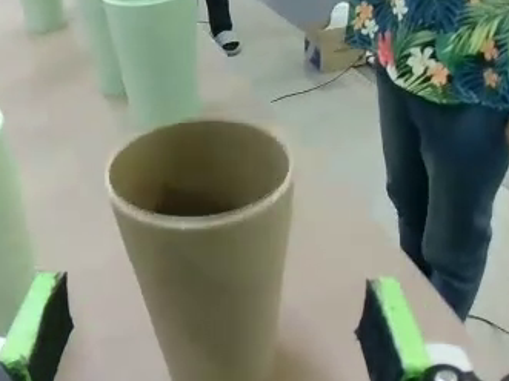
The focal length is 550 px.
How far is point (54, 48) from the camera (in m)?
0.838
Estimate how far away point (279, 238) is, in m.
0.239
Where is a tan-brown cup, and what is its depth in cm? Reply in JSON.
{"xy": [200, 189], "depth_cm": 29.5}
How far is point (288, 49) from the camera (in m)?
2.884
